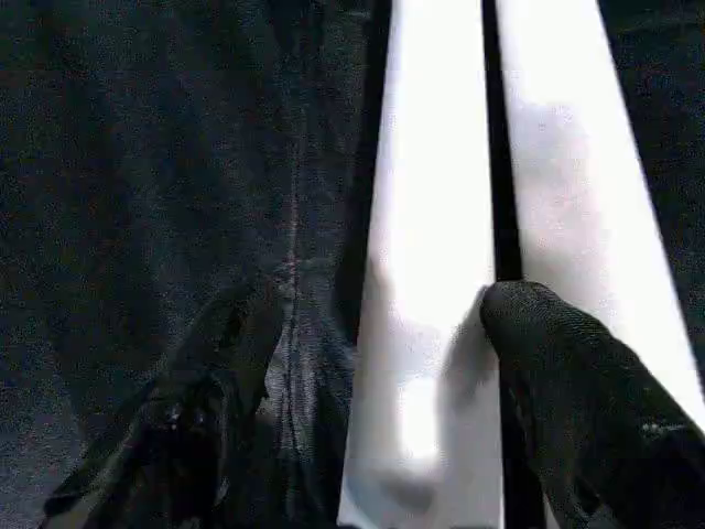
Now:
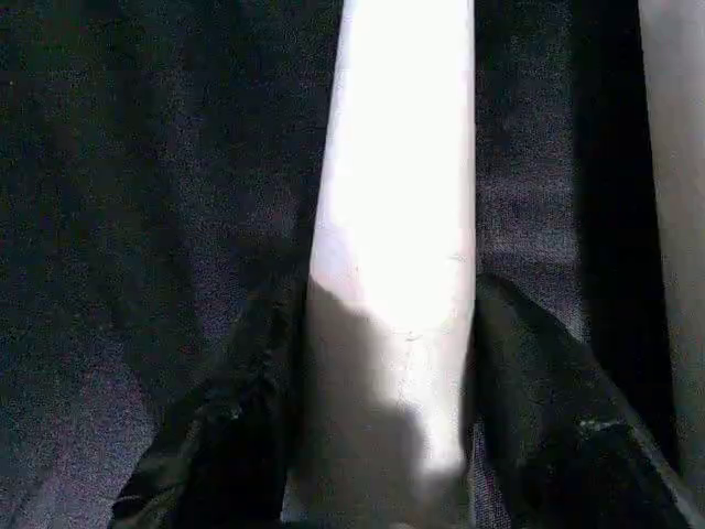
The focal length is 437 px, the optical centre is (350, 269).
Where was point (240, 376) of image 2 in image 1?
on the gripper
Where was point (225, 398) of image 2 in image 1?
on the gripper
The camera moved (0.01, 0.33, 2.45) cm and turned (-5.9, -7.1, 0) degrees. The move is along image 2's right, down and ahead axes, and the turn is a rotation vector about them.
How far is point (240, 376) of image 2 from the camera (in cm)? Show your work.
Same point in image 1: it moves with the camera, so can't triangulate
Depth by eye ≈ 6.9 cm
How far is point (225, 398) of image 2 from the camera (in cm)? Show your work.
Same point in image 1: it moves with the camera, so can't triangulate
Depth by eye ≈ 6.5 cm
